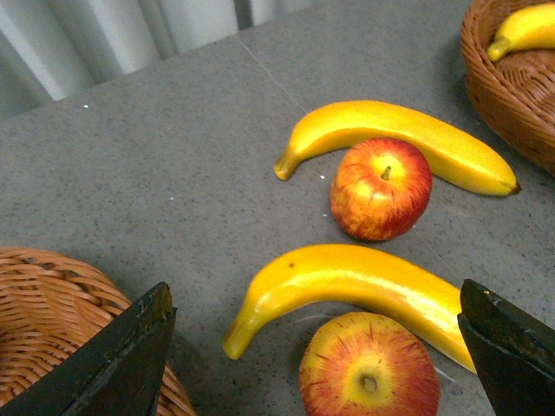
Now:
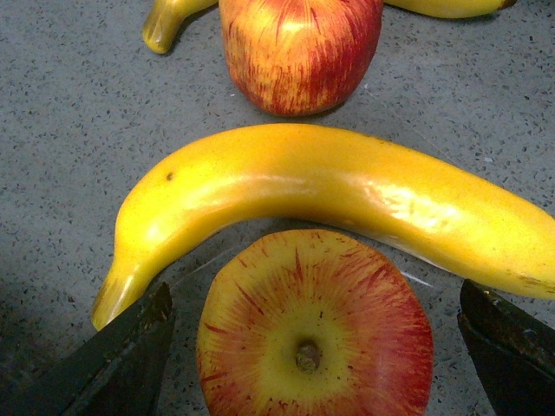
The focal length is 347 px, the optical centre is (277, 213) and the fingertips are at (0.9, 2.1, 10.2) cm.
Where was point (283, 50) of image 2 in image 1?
[371, 208]
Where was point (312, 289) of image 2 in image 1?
[377, 346]
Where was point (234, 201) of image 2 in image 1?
[327, 288]
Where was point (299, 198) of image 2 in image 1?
[366, 294]
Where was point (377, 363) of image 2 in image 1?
[408, 392]
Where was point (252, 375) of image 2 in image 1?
[340, 385]
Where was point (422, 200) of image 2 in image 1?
[442, 310]
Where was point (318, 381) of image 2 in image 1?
[374, 397]
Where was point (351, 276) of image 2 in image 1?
[399, 343]
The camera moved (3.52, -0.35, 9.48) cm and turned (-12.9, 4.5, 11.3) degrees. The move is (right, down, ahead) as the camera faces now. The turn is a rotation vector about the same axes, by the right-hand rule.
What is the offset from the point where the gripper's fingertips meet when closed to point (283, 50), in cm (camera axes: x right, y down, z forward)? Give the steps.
In image 1: (371, 208)
Lens distortion: small
Corrected for the turn = (371, 208) rotated by (12.9, -4.5, -11.3) degrees = (334, 113)
Disparity in y = 113 - 50 = 63 px
Pixels from centre = 113 - 213 = -100 px
Depth = (focal length * move down - pixels from centre * move ahead) / disparity = (347 * (-0.35) - (-100) * 9.48) / 63 = (-121.45 - (-948)) / 63 = 826.55 / 63 = 13.1 cm
Right of the camera = (x - centre x) * depth / focal length = (283 - 277) * 13.1 / 347 = 0.2 cm
Down from the camera = (y - centre y) * depth / focal length = (50 - 213) * 13.1 / 347 = -6.2 cm
From the fingertips = (right, down, depth) - fingertips = (0.2, -6.2, 13.1) - (0.9, 2.1, 10.2) = (-0.7, -8.3, 2.9) cm
If I closed now, would that point be between the fingertips? no
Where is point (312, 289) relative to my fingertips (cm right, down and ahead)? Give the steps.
In image 1: (377, 346)
Lens distortion: small
Corrected for the turn = (377, 346) rotated by (12.9, -4.5, -11.3) degrees = (359, 243)
Disparity in x = 359 - 312 = 47 px
Pixels from centre = 359 - 277 = 82 px
Depth = (focal length * move right - pixels from centre * move ahead) / disparity = (347 * 3.52 - 82 * 9.48) / 47 = (1221.44 - 777.36) / 47 = 444.08 / 47 = 9.4 cm
Right of the camera = (x - centre x) * depth / focal length = (312 - 277) * 9.4 / 347 = 0.9 cm
Down from the camera = (y - centre y) * depth / focal length = (289 - 213) * 9.4 / 347 = 2.1 cm
From the fingertips = (right, down, depth) - fingertips = (0.9, 2.1, 9.4) - (0.9, 2.1, 10.2) = (0.0, 0.0, -0.8) cm
If I closed now, would that point be between the fingertips? yes
